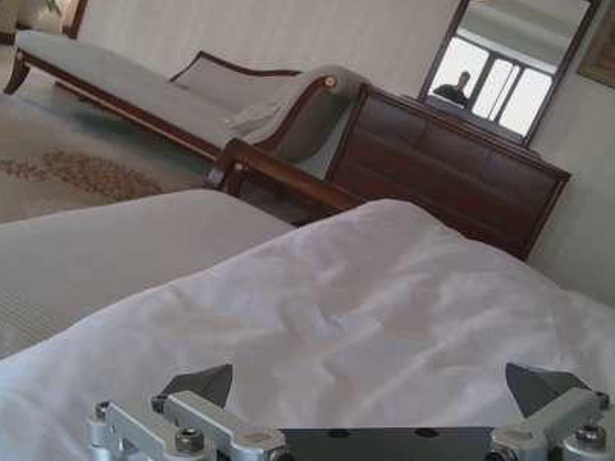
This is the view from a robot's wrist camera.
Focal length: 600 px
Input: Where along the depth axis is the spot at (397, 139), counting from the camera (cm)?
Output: 306.5 centimetres
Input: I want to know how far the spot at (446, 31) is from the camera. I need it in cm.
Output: 331.4 centimetres
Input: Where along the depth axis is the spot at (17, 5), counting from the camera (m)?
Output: 4.540 metres
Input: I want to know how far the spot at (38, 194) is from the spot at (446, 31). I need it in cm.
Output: 225.8 centimetres
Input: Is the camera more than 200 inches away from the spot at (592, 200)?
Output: no
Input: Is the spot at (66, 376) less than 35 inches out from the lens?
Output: yes
